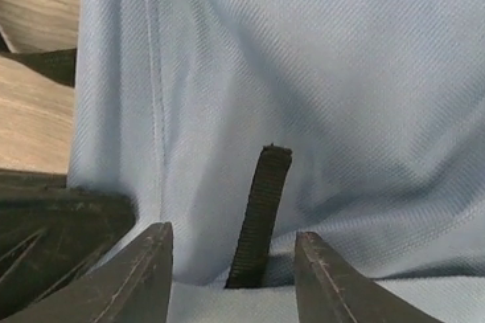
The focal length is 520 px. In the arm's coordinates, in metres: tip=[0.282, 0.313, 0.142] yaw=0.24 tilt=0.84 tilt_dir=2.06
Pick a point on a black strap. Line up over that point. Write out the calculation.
Black strap: at (249, 264)
Where the gripper would land: (240, 233)
Error right in the image ≈ 0.002 m
Error up in the image ≈ -0.009 m
Image right, in the arm's axes = (cos(yaw), sin(yaw)) = (cos(0.24), sin(0.24)) = (0.971, 0.238)
Image up, in the arm's axes = (-sin(yaw), cos(yaw)) = (-0.238, 0.971)
Move = error right × image right + error up × image up = 0.002 × (0.971, 0.238) + (-0.009) × (-0.238, 0.971) = (0.004, -0.008) m
Goal = tip + move = (0.282, 0.313) + (0.004, -0.008) = (0.286, 0.305) m
Distance to move = √(0.004² + (-0.008)²) = 0.009 m
Already lined up (within 0.02 m)? 0.009 < 0.02, so yes
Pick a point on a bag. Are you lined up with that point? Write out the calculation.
Bag: at (438, 28)
Where the gripper would land: (240, 233)
Error right in the image ≈ 0.055 m
Error up in the image ≈ 0.059 m
Image right, in the arm's axes = (cos(yaw), sin(yaw)) = (cos(0.24), sin(0.24)) = (0.971, 0.238)
Image up, in the arm's axes = (-sin(yaw), cos(yaw)) = (-0.238, 0.971)
Move = error right × image right + error up × image up = 0.055 × (0.971, 0.238) + 0.059 × (-0.238, 0.971) = (0.039, 0.070) m
Goal = tip + move = (0.282, 0.313) + (0.039, 0.070) = (0.321, 0.383) m
Distance to move = √(0.039² + 0.070²) = 0.080 m
Lined up (within 0.02 m)? 0.080 ≥ 0.02, so no
